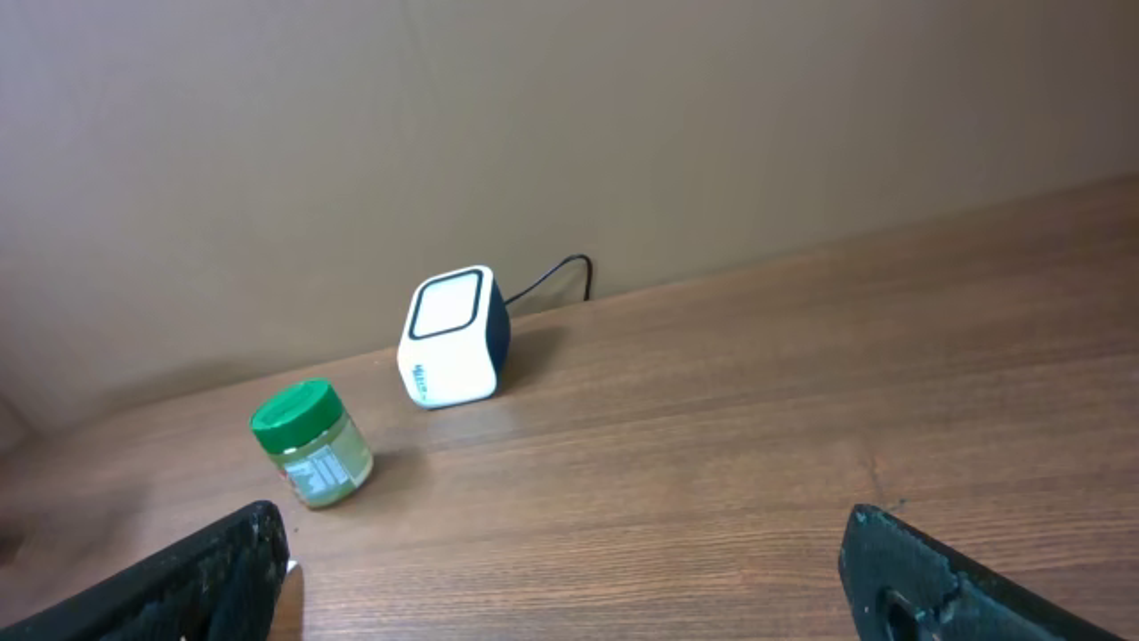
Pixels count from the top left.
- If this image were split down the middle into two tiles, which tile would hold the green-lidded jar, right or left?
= left
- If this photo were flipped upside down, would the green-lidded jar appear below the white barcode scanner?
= no
